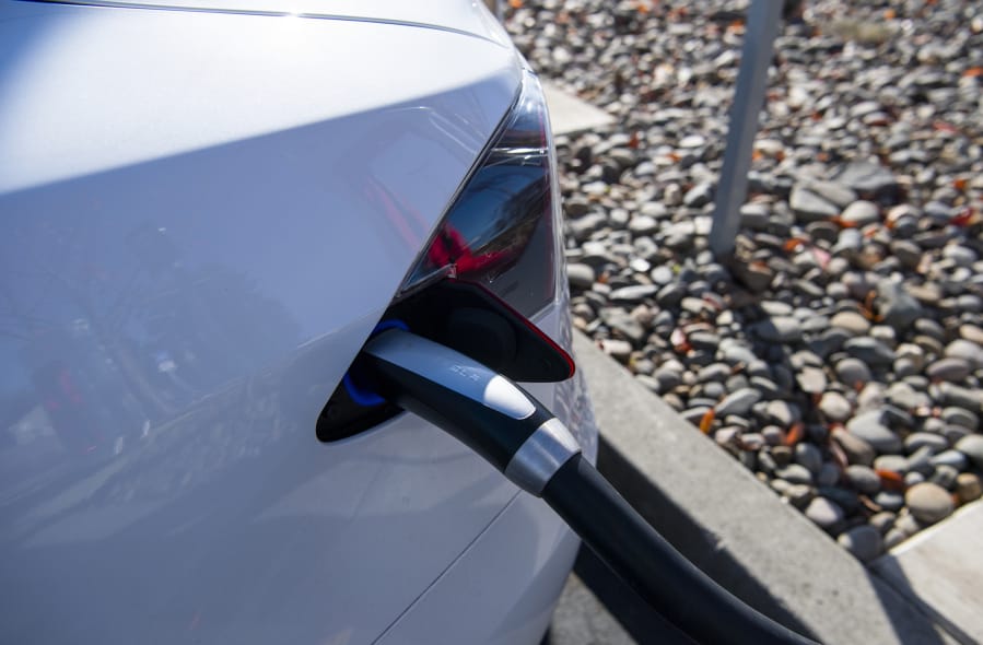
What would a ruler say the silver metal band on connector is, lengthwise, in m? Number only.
0.05
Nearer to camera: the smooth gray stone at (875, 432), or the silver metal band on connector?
silver metal band on connector
